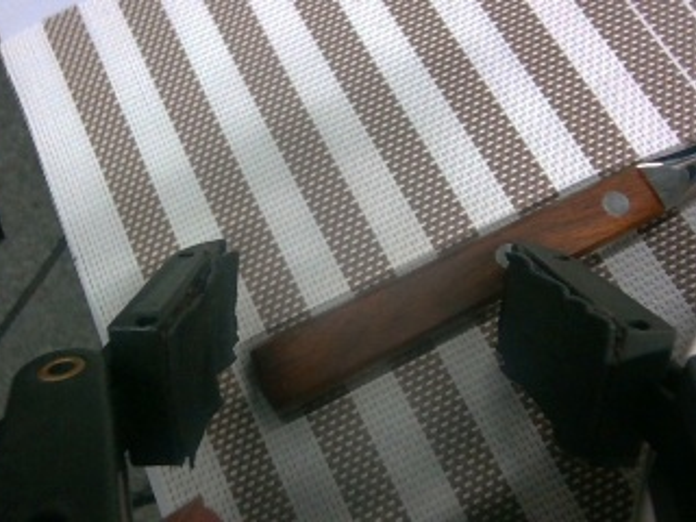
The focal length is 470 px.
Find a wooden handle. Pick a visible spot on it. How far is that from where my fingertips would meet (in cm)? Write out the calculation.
Where the fingertips would meet: pixel (364, 292), depth: about 11.4 cm
Wooden handle: pixel (312, 357), depth: about 10.4 cm
Ahead = object depth - fingertip depth = 10.4 - 11.4 = -1.0 cm
Right of the fingertips: about -1.2 cm
Down from the fingertips: about 1.4 cm
Straight-line distance = sqrt(ahead^2 + right^2 + down^2) = sqrt((-1.0)^2 + (-1.2)^2 + 1.4^2) = 2.1 cm
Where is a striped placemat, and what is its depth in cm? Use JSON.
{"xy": [336, 133], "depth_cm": 12.5}
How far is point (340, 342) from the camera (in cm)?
10.4
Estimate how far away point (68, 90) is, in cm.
13.4
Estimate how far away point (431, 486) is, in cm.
10.4
